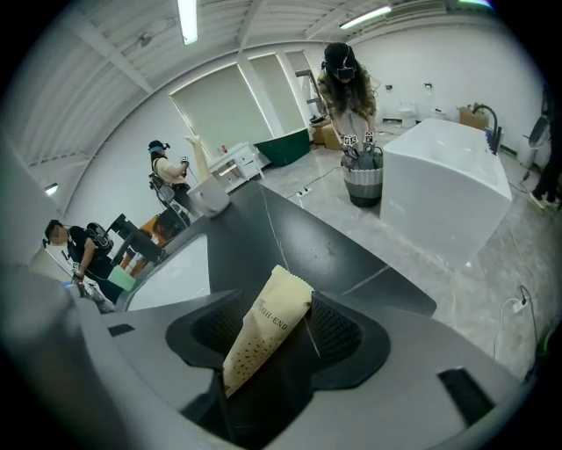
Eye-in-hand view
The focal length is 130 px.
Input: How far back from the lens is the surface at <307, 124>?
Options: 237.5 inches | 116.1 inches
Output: 116.1 inches
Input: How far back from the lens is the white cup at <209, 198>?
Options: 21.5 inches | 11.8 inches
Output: 11.8 inches
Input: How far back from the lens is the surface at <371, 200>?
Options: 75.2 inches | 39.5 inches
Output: 39.5 inches
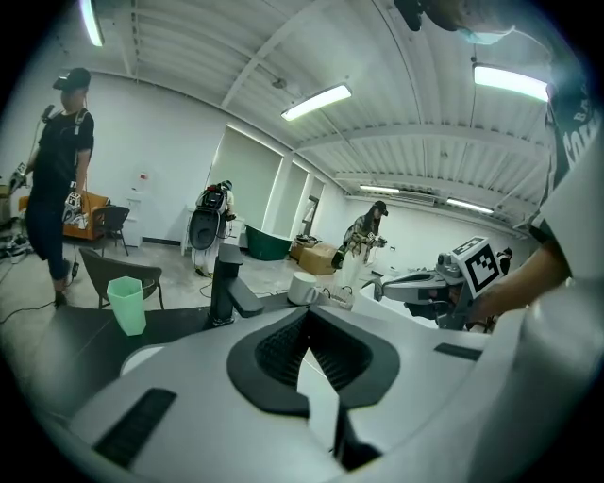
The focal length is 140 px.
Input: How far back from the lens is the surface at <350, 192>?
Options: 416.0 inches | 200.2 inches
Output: 200.2 inches
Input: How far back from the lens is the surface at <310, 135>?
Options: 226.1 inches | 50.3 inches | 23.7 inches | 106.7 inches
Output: 106.7 inches
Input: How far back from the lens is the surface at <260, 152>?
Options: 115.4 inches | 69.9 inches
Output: 115.4 inches
